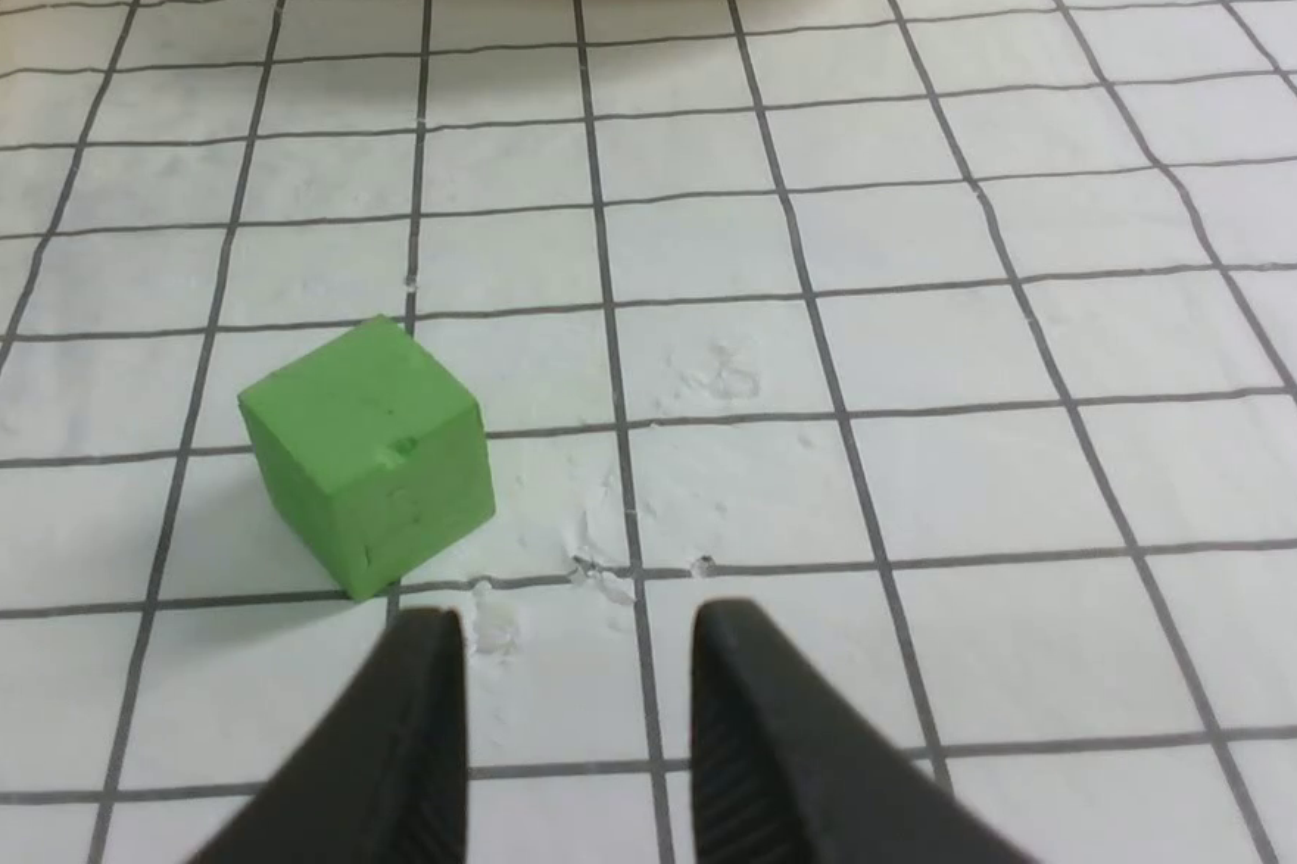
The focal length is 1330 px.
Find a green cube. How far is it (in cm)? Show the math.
Pixel: (368, 452)
Edge pixels: (311, 350), (438, 553)
Span in pixels = √((438 - 311)² + (553 - 350)²) = 239 px
Physical span ≈ 4.8 cm
Depth = focal length × physical span / span in pixels = 1330 × 4.8 / 239 = 26.7 cm
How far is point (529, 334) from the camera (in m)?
0.316
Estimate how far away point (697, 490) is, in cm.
27.8
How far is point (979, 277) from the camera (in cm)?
32.0
